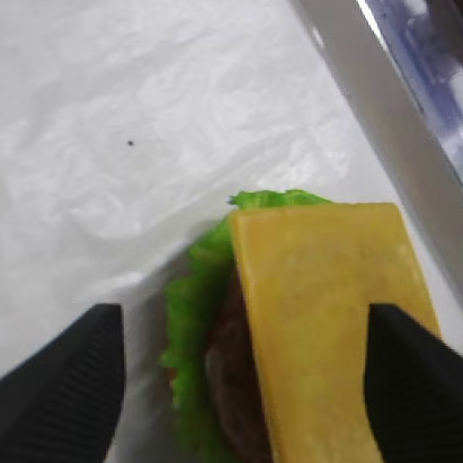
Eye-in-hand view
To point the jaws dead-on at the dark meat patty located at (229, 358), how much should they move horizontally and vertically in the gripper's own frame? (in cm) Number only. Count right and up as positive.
(-0.5, -2.8)
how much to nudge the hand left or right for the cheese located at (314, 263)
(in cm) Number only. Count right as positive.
2.2
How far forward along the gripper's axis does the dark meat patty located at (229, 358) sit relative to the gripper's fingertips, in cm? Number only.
3.3
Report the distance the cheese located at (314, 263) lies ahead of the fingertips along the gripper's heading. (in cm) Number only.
5.6
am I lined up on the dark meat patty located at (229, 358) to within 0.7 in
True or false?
False
